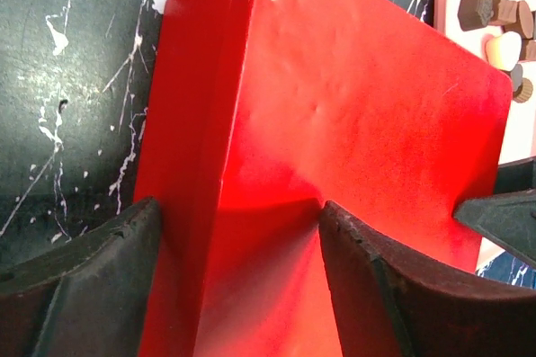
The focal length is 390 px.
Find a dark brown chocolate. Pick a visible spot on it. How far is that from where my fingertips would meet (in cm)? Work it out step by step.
Where the fingertips would meet: at (238, 207), depth ≈ 14.9 cm
Dark brown chocolate: at (475, 6), depth ≈ 29.3 cm
Forward = object depth - fingertip depth = 29.3 - 14.9 = 14.4 cm
Right of the fingertips ≈ 17.8 cm
Down from the fingertips ≈ -13.5 cm
Total distance = √(forward² + right² + down²) = √(14.4² + 17.8² + (-13.5)²) = 26.6 cm
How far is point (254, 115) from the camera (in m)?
0.122
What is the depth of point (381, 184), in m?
0.167
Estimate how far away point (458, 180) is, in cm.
20.8
